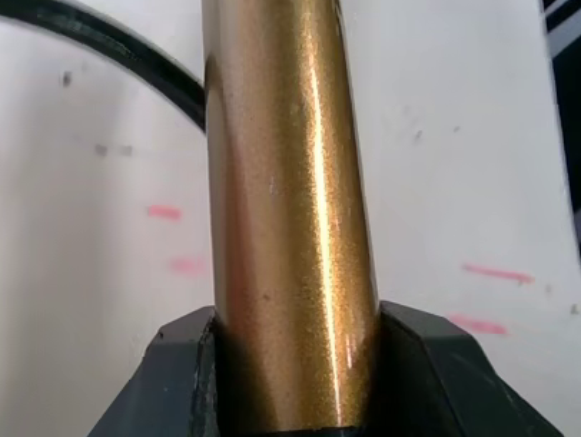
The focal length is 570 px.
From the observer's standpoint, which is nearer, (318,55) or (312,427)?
(312,427)

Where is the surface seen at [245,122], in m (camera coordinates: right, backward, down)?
(-0.008, -0.094, -0.016)

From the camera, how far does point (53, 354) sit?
149 mm

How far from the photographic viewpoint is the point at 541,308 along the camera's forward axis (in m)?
0.183

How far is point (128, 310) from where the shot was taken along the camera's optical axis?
160 mm

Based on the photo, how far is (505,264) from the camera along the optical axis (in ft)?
0.624

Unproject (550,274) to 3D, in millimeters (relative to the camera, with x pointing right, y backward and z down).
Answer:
(85, -190, 19)

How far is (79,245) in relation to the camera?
0.555 ft

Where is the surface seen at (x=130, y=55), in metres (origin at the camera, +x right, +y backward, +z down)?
(-0.034, -0.121, -0.035)

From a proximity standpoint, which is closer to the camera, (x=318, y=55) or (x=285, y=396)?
(x=285, y=396)

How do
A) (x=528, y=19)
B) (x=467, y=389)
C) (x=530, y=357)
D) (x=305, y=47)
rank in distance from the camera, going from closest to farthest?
(x=467, y=389), (x=305, y=47), (x=530, y=357), (x=528, y=19)

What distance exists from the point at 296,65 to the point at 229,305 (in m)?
0.042

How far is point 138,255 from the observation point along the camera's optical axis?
171mm

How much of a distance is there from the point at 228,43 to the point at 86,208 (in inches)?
3.87

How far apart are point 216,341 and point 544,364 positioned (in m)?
0.126

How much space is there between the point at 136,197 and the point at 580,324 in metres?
0.147

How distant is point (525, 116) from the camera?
230 millimetres

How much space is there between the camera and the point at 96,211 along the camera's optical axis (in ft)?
0.582

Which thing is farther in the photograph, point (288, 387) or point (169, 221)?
point (169, 221)

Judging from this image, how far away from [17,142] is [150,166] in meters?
0.046

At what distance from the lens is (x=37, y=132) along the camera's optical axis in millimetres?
190

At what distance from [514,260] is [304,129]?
12.6cm

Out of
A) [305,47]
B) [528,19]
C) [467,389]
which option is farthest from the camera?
[528,19]
